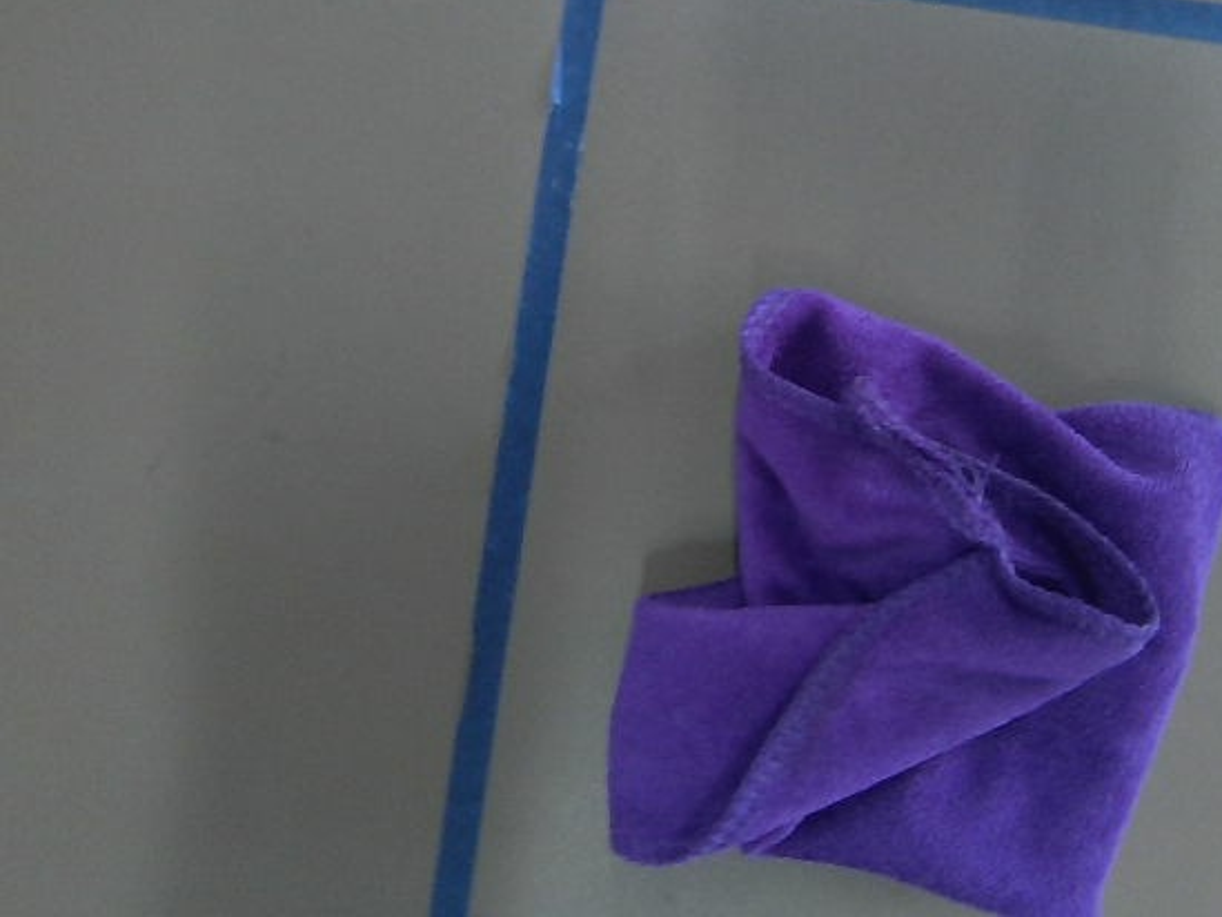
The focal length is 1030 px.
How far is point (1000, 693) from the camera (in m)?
0.232
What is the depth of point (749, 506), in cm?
24.9
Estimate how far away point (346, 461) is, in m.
0.268
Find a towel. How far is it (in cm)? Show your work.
Pixel: (922, 693)
Endpoints: (839, 864), (994, 374)
Size in pixels = √((994 - 839)² + (864 - 374)²) = 514 px
True size ≈ 12.4 cm
Distance from the camera = focal length × true size / size in pixels = 1030 × 12.4 / 514 = 24.8 cm
